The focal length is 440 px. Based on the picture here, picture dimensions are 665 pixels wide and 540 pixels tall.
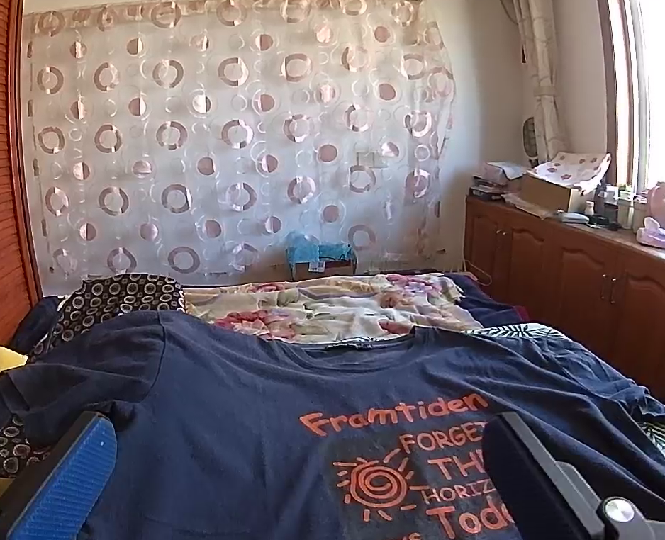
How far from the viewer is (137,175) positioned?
6.352 ft

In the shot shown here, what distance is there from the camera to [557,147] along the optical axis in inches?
80.36

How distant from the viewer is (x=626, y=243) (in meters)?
1.350

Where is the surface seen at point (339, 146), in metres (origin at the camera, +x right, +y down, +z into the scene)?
(0.039, -0.620, 2.142)

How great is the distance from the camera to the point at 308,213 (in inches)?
86.73

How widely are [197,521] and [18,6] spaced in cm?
144.1

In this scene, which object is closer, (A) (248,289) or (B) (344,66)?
(A) (248,289)

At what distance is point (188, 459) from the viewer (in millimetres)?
302

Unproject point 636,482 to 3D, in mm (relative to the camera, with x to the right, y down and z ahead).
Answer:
(264, 172, 273)

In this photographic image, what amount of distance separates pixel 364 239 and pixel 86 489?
87.63 inches

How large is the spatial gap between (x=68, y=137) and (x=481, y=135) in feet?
7.145

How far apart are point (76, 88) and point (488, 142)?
2.206 m

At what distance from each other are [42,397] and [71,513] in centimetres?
29.6

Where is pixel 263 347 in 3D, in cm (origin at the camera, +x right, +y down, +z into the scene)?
(-8.2, 9.2, 51.3)

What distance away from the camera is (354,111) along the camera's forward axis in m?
2.105

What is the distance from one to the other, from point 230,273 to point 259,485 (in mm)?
1921

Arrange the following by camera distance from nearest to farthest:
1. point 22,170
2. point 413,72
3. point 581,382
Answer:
point 581,382 → point 22,170 → point 413,72

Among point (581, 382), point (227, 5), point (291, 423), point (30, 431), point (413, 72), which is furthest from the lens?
point (413, 72)

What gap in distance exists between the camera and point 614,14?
1.514 meters

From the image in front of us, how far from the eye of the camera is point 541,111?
80.07 inches

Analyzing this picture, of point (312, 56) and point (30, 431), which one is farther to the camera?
point (312, 56)

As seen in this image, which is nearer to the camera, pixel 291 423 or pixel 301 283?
pixel 291 423

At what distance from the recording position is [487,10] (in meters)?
2.112
